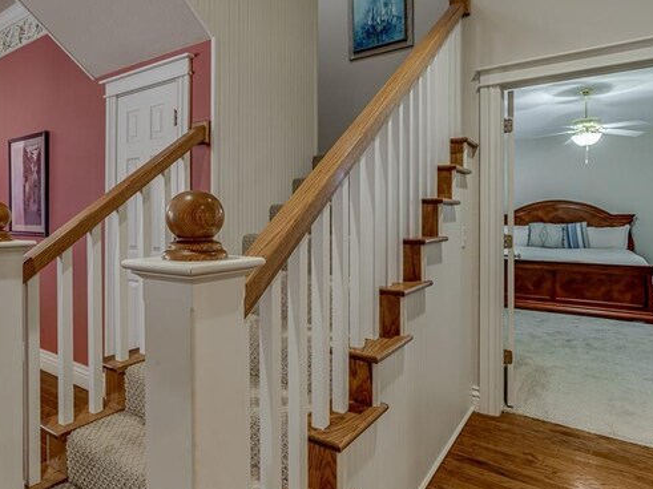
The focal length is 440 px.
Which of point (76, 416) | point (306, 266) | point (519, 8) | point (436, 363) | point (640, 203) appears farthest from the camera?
point (640, 203)

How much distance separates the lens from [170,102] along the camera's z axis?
2.39m

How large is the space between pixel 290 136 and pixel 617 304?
4.71 metres

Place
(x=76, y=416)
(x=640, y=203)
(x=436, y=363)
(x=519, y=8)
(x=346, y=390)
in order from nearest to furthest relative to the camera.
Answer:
(x=346, y=390) → (x=76, y=416) → (x=436, y=363) → (x=519, y=8) → (x=640, y=203)

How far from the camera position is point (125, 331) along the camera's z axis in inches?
75.7

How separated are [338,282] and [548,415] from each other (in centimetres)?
218

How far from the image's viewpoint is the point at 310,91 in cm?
293

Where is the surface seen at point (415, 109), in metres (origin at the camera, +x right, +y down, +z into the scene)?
(0.38, -0.59, 1.93)

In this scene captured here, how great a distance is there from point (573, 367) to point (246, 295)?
362cm

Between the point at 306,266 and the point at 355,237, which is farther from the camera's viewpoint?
the point at 355,237

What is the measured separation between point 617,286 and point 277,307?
5.65 m

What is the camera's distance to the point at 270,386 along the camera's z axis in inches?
41.1

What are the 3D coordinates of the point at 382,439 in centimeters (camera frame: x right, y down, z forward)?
(18, 66, 158)

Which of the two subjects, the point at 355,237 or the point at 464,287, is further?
the point at 464,287

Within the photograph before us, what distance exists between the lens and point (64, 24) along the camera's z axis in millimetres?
2465

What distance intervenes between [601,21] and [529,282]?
4.21m

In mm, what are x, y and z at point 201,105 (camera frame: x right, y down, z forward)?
(-667, -740, 2276)

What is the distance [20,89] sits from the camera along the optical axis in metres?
3.42

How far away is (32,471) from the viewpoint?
5.16ft

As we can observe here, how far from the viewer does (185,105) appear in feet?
7.58

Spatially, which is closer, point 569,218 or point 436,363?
point 436,363

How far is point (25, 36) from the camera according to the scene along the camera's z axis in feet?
10.9

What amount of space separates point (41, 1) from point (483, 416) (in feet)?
11.5
